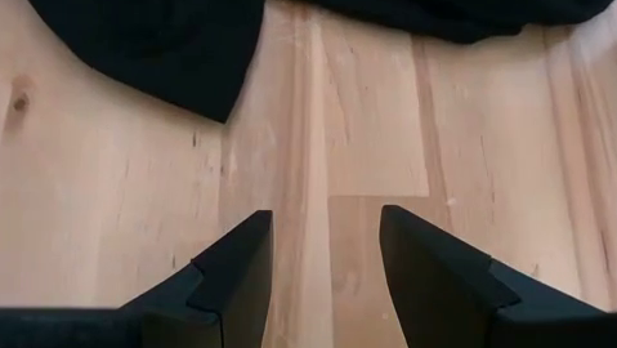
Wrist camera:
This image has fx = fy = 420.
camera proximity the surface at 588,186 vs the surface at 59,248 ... the surface at 59,248
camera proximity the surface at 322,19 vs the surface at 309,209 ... the surface at 309,209
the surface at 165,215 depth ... 16.8 cm
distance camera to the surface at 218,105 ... 18.1 cm
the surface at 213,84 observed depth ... 18.3 cm
